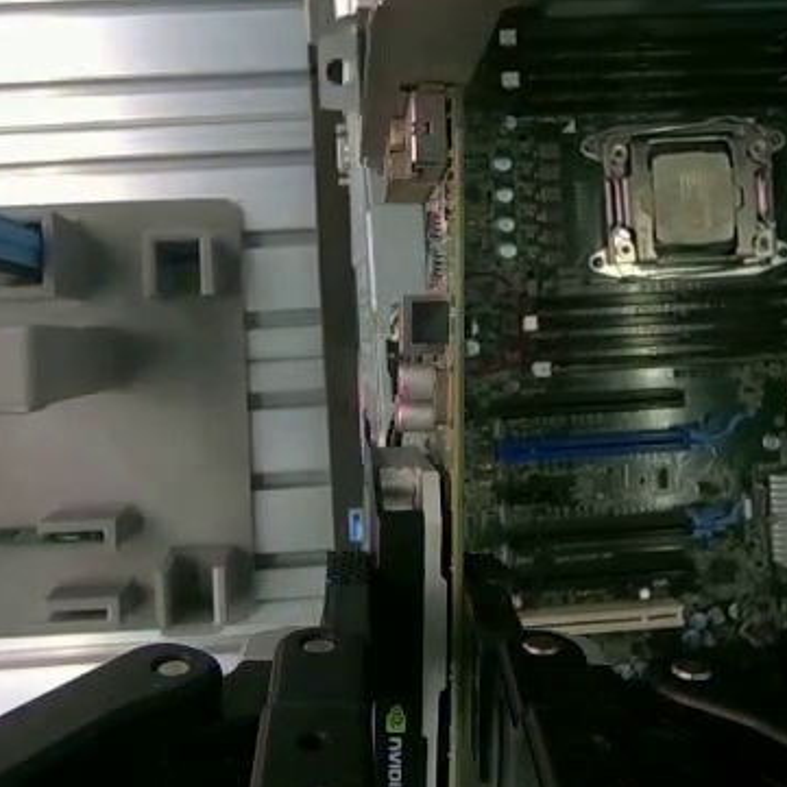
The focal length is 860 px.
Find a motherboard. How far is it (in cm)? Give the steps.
Location: (705, 236)
Opposite edges: (685, 19), (722, 646)
Apparent span = sqrt((722 - 685)^2 + (646 - 19)^2) = 628 px
Actual span ≈ 30.7 cm
Depth = focal length * actual span / apparent span = 860 * 30.7 / 628 = 42.0 cm
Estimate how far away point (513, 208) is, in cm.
41.4
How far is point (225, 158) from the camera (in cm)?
42.7
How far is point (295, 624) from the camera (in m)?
0.424
